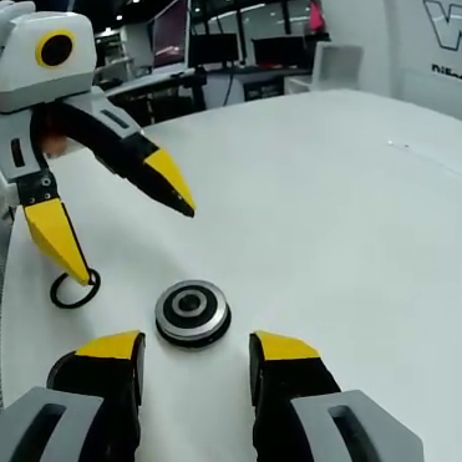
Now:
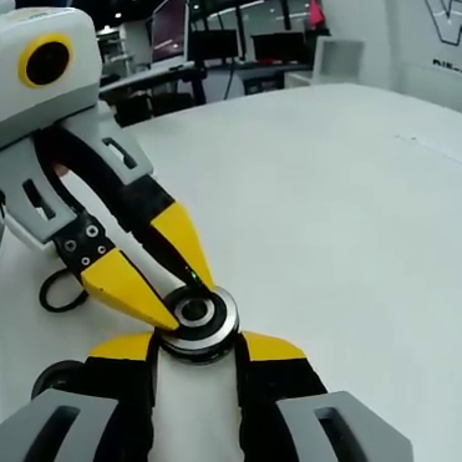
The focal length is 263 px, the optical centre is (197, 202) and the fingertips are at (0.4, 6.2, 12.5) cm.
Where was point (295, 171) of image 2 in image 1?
[290, 177]
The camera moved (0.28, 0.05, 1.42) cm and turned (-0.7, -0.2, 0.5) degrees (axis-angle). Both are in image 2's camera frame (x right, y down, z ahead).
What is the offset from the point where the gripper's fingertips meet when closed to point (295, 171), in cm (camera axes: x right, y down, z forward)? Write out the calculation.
Match in image 1: (290, 177)
Lens distortion: small
Corrected for the turn = (290, 177) rotated by (0.7, 0.2, -0.5) degrees = (291, 173)
Shift in x = 291 − 295 = -4 px, too small to triangulate
Estimated depth ≈ 27.3 cm
Right of the camera ≈ 10.8 cm
Down from the camera ≈ -3.5 cm
Offset = (right, down, depth) − fingertips = (10.8, -3.5, 27.3) − (0.4, 6.2, 12.5) = (10.4, -9.7, 14.8) cm
If I closed now, would that point be between the fingertips? no
